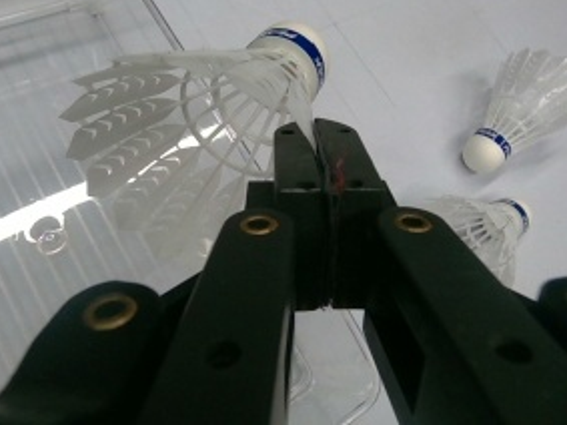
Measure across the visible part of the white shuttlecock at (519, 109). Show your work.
Real span ≈ 4.9 cm
Opposite edges: (498, 74), (536, 138)
Apparent span = √((536 − 498)² + (138 − 74)²) = 74 px
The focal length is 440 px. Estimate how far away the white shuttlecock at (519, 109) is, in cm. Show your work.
Distance = focal length × real span / apparent span = 440 × 4.9 / 74 = 29.1 cm
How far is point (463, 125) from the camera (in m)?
0.30
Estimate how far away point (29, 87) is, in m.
0.23
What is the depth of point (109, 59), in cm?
24.8
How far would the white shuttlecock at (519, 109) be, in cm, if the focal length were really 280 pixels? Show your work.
Distance = focal length × real span / apparent span = 280 × 4.9 / 74 = 18.5 cm
